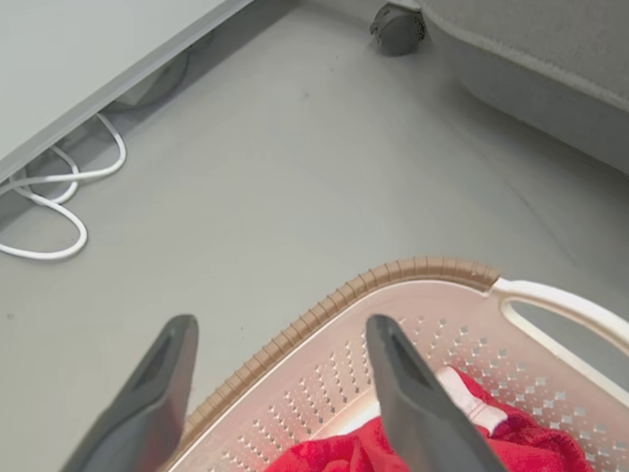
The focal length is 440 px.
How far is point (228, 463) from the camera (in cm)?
28.0
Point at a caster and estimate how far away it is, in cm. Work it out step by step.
Pixel: (397, 24)
Opposite edges: (371, 23), (422, 39)
Size in the image = √((422 − 371)² + (39 − 23)²) = 53 px
Physical size ≈ 6.7 cm
Distance from the camera = focal length × physical size ÷ size in the image = 440 × 6.7 ÷ 53 = 55.6 cm
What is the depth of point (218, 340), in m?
0.413
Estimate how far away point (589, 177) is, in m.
0.439
